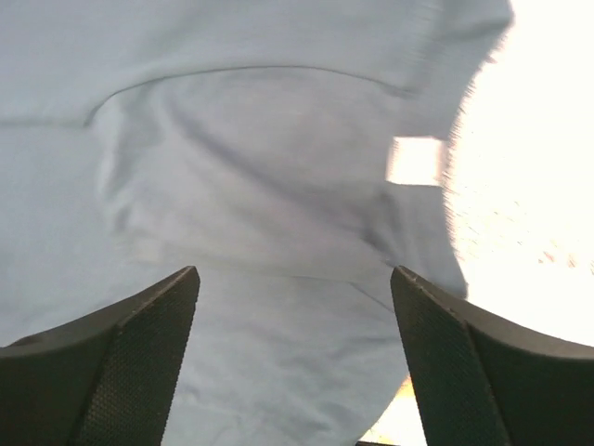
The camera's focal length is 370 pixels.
nearest pick (the spot at pixel (x=358, y=296), the white label at (x=415, y=160)): The white label at (x=415, y=160).
the spot at pixel (x=308, y=194) depth beyond the spot at pixel (x=452, y=426): 0.147 m.
depth at the spot at pixel (x=323, y=162): 0.229 m.
true distance the white label at (x=415, y=160) to the spot at pixel (x=120, y=363): 0.188 m.
line length the spot at pixel (x=97, y=366) to the spot at pixel (x=511, y=338): 0.087 m.
the spot at pixel (x=120, y=363) z-depth: 0.085 m.
distance from camera to the spot at pixel (x=511, y=338): 0.077 m.
